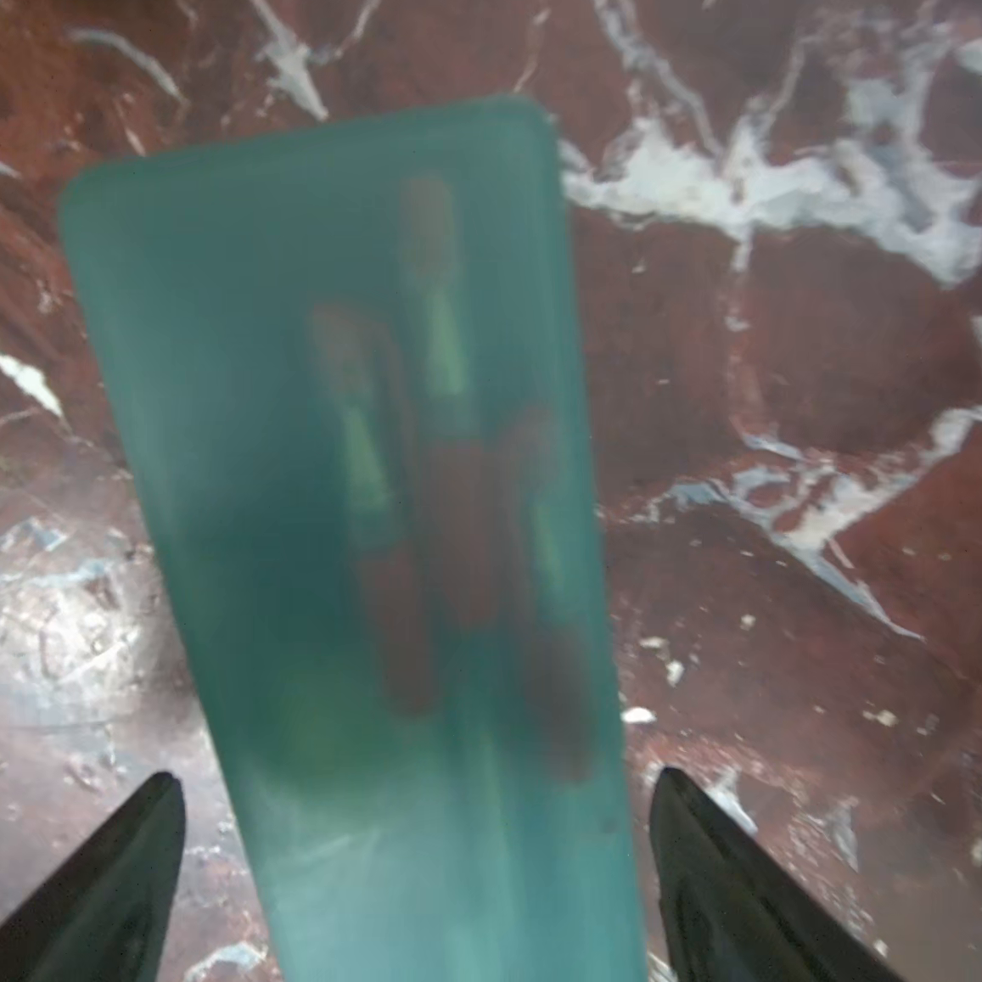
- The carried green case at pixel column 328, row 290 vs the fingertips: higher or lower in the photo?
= higher
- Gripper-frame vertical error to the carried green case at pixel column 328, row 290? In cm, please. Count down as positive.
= -7.2
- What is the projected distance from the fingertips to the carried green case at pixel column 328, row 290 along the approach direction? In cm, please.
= 2.2
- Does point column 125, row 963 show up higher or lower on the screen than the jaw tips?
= lower
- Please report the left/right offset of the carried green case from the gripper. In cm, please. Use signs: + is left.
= 1.3
